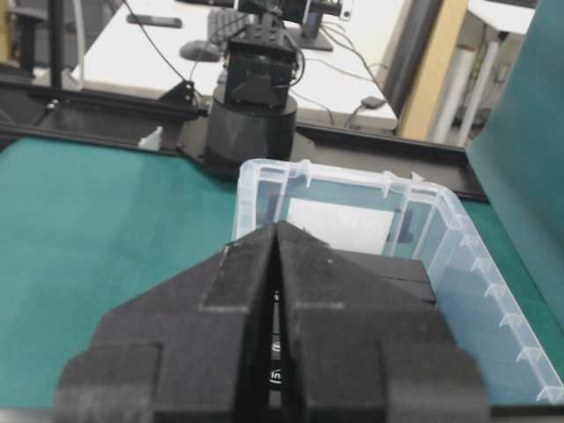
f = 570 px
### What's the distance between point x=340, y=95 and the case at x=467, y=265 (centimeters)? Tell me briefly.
Straight line: 78.8cm.

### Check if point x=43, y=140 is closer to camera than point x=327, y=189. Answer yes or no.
no

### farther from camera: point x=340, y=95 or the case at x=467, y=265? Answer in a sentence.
I think point x=340, y=95.

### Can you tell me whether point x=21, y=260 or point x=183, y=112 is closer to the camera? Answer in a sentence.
Point x=21, y=260 is closest.

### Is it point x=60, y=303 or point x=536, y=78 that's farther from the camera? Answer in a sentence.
Point x=536, y=78, it's more distant.

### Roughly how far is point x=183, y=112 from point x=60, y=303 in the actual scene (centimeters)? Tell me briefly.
Best guess: 43.1cm.

